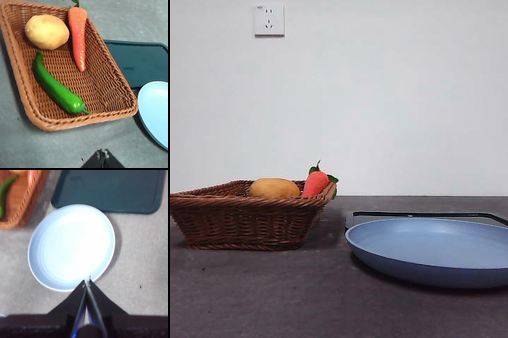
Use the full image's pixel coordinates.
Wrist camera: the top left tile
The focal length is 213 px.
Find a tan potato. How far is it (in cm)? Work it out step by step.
Pixel: (46, 31)
Edge pixels: (25, 32), (69, 32)
Apparent size = 69 - 25 = 44 px
Real size ~ 8.6 cm
Distance = focal length * real size / apparent size = 213 * 8.6 / 44 = 41.6 cm
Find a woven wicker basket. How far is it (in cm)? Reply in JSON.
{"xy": [29, 99], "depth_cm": 30.4}
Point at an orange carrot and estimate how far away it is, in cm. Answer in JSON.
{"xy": [78, 34], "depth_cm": 44.5}
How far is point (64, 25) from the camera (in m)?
0.43
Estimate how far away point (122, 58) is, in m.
0.55
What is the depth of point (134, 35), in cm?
65.2
